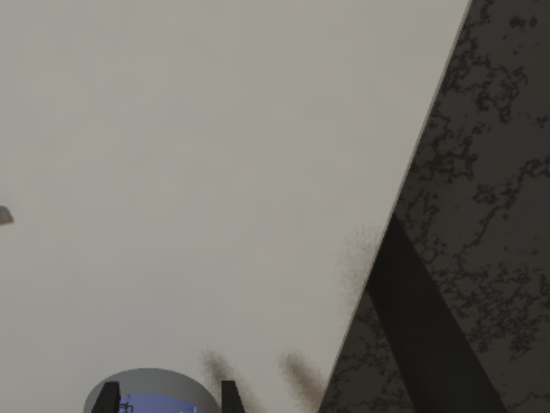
ok so the surface at (292,245) and the surface at (527,351), which one is further away from the camera in this shot
Answer:
surface at (527,351)
Can you measure the surface at (527,351) to the surface at (257,98)? Give it in m. Number only.
Answer:
1.613
Where along the depth axis is the surface at (321,265), counting from the camera? Give it in m. Number only.
Answer:
0.227
For this photo, is the surface at (513,242) or the surface at (143,345) closer to the camera?
Answer:
surface at (143,345)
Calculate the distance from the surface at (143,345) to the surface at (298,217). Give it in m. Number only.
Answer:
0.089
If you stretched a string from the surface at (292,245) straight to the surface at (513,242), how long would it be? Give it in m. Number only.
Answer:
1.313
